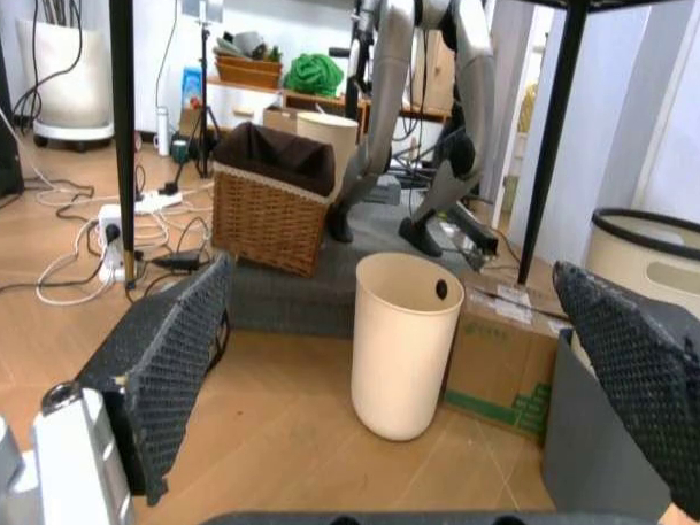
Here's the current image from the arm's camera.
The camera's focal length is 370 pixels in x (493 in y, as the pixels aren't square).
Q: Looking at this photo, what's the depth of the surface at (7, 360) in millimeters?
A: Approximately 819 mm
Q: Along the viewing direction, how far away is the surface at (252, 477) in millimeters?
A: Approximately 682 mm
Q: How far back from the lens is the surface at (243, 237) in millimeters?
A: Approximately 1012 mm
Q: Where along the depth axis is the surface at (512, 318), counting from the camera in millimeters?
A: Approximately 816 mm
